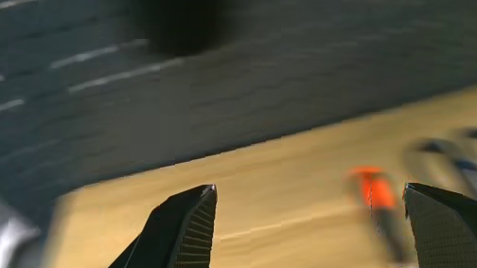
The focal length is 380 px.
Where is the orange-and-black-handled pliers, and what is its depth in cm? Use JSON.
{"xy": [374, 192], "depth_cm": 28.7}
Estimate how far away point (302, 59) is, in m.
0.302
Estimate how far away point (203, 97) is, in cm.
31.7
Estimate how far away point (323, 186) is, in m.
0.316
